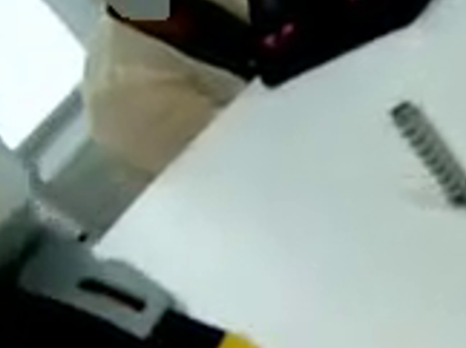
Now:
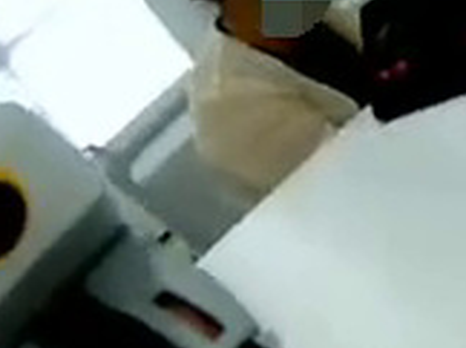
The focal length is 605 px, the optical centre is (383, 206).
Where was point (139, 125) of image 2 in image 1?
[42, 129]
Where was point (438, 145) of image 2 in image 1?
[323, 98]
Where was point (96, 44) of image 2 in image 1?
out of view
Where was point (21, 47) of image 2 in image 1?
out of view
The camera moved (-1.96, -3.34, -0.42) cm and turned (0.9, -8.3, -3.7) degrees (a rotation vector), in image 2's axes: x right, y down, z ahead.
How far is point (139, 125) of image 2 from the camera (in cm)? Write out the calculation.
Same point in image 1: (42, 129)
Lens distortion: too large to triangulate
Estimated depth ≈ 417.9 cm
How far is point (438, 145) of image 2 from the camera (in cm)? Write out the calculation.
Same point in image 1: (323, 98)
Lens distortion: small
Without the rotation = (323, 98) rotated by (-0.9, 8.3, 3.7) degrees = (418, 107)
Shift in y = 107 - 145 = -38 px
Pixels from centre = 107 - 206 = -99 px
Depth = (focal length · move down - pixels from centre · move ahead) / shift = (605 · (-3.34) - (-99) · (-0.42)) / (-38) = (-2020.7 - 41.58) / (-38) = -2062.28 / (-38) = 54.3 cm
